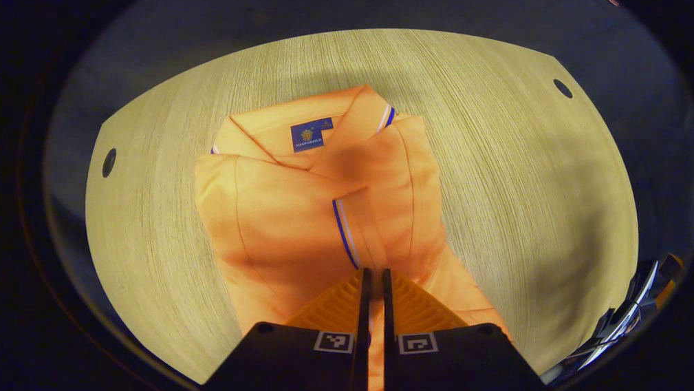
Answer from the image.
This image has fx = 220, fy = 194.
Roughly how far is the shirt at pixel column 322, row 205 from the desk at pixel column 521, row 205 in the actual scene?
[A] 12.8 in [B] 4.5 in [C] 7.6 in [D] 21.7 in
[C]
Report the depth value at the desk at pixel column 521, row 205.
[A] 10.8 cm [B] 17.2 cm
[B]
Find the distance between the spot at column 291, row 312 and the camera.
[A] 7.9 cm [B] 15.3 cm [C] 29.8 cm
[B]
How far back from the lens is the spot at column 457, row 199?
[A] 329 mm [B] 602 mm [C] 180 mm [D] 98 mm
[C]
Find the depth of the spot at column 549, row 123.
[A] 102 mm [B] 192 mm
[B]
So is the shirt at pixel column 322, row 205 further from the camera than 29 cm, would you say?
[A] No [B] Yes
[A]
